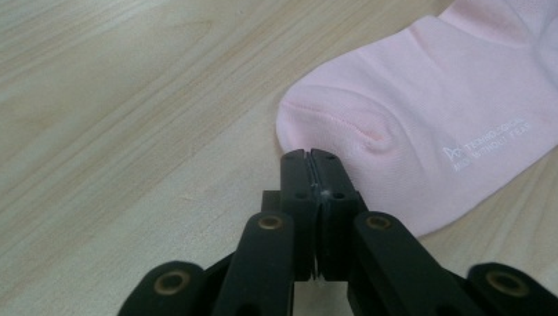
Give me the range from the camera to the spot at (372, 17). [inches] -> It's about 6.0 inches away.
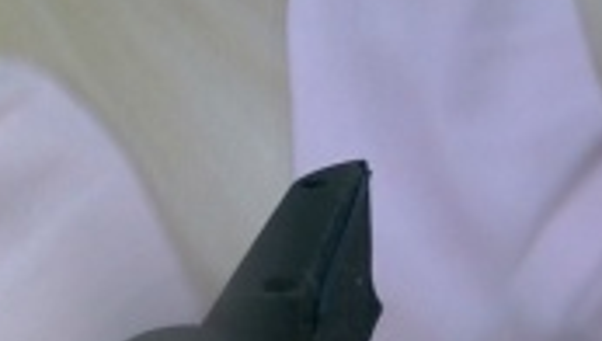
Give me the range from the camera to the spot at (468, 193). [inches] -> It's about 6.6 inches away.
